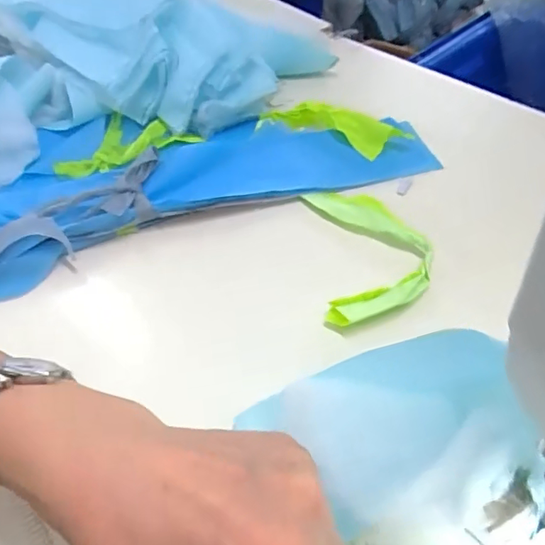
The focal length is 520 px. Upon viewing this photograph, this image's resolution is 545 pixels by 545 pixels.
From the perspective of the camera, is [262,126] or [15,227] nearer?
[15,227]

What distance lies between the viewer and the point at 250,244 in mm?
401

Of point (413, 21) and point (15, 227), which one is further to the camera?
point (413, 21)

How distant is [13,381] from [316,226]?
244mm

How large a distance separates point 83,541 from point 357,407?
0.13 meters

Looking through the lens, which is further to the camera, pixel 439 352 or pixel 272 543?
pixel 439 352

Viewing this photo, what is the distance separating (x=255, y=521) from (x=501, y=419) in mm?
144

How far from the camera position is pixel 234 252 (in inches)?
15.82

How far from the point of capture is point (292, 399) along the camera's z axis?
25.2 centimetres

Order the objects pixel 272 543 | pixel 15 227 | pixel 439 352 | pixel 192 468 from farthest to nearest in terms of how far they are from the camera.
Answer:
pixel 15 227
pixel 439 352
pixel 192 468
pixel 272 543

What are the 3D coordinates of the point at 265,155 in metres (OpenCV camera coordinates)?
(-0.006, -0.100, 0.446)

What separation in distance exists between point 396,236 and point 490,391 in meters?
0.15

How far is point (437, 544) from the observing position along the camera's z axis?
0.789 feet

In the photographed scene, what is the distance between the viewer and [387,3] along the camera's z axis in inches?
52.59

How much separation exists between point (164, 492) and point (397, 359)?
0.413ft

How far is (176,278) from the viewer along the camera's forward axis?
1.319 ft

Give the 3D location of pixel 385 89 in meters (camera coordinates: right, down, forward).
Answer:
(0.121, -0.197, 0.557)

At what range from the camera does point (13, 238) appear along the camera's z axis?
37.3 centimetres

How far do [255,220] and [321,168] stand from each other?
3.13 inches

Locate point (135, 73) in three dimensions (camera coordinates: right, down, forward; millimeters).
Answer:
(-126, -182, 475)

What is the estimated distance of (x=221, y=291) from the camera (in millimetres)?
407

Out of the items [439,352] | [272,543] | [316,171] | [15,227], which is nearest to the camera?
[272,543]

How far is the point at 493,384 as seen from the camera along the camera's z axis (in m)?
0.25
